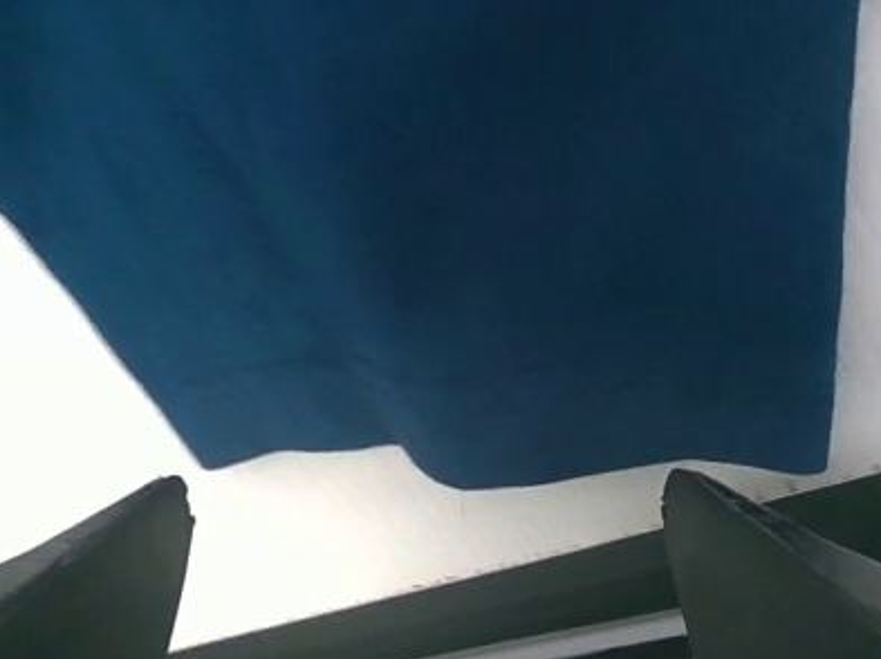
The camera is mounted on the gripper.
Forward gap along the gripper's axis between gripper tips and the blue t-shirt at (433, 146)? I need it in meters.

Roughly 0.063 m ahead of the tips.

